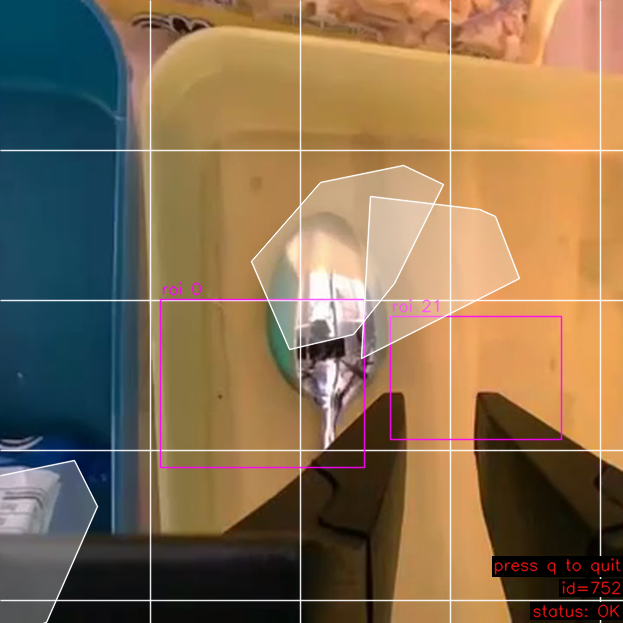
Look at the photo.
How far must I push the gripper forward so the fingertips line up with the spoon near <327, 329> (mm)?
67 mm
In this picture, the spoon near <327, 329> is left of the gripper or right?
Left
